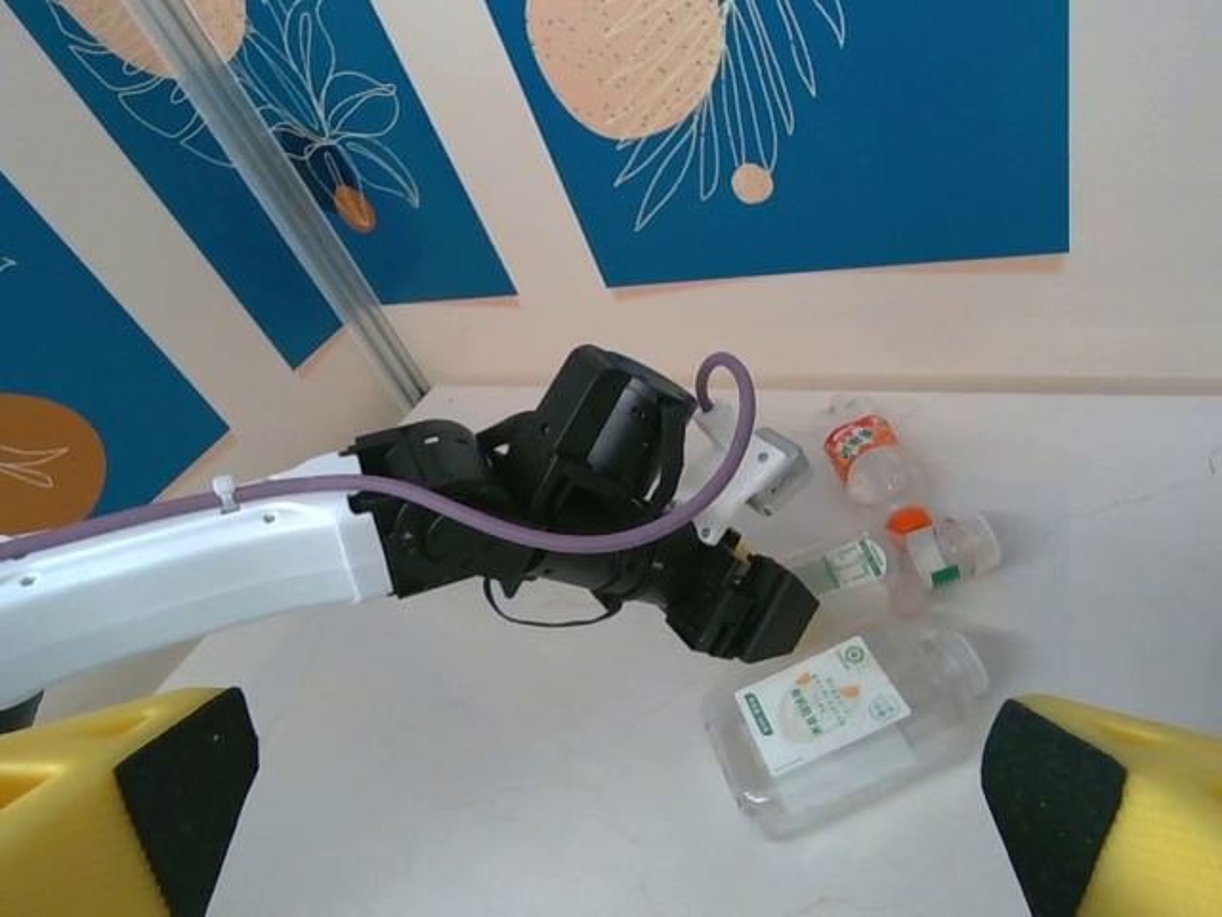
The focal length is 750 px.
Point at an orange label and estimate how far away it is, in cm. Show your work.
Position in the image: (863, 434)
Edges: (830, 464), (884, 421)
Size in the image = √((884 − 830)² + (464 − 421)²) = 69 px
Actual size ≈ 5.5 cm
Depth = focal length × actual size / size in the image = 750 × 5.5 / 69 = 59.8 cm
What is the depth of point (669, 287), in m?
0.741
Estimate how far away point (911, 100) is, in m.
0.518
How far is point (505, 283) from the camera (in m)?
0.853
